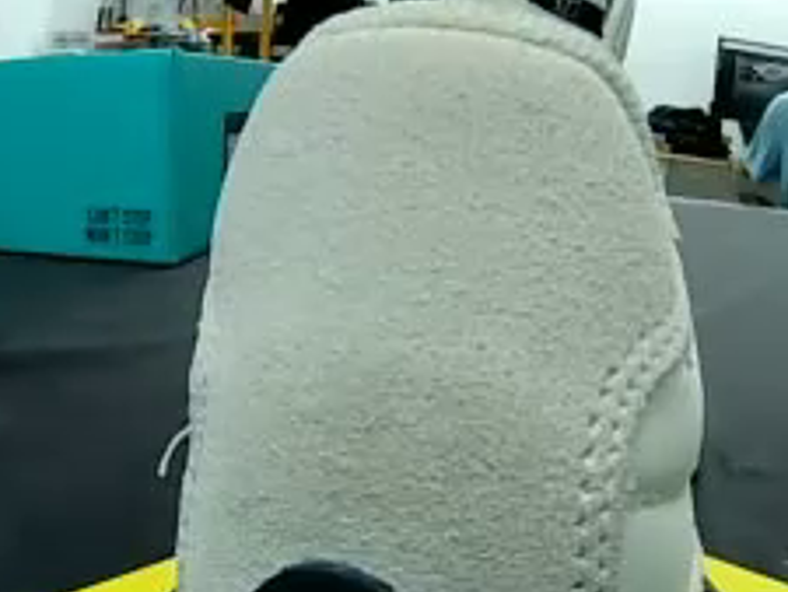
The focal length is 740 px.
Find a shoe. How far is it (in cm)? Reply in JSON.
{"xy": [453, 373], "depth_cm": 6.4}
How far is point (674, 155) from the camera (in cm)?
258.4
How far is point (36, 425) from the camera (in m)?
0.228
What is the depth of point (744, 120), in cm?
281.2
